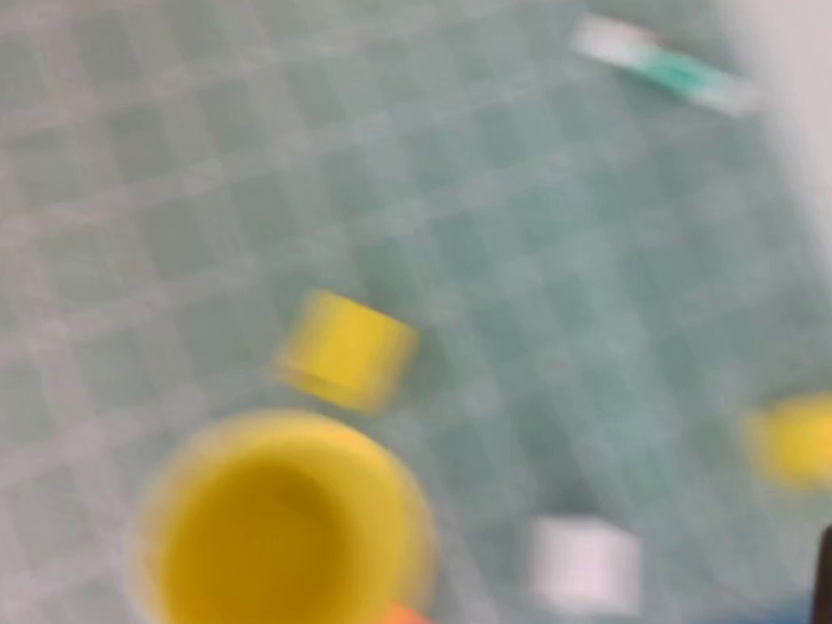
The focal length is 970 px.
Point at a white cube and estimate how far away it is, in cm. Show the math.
Position in the image: (587, 563)
Edge pixels: (585, 518), (585, 613)
Apparent span = 613 - 518 = 95 px
True span ~ 4.4 cm
Distance = focal length * true span / apparent span = 970 * 4.4 / 95 = 44.9 cm
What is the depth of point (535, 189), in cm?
50.1
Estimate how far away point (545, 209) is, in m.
0.50
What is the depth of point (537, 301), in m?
0.49
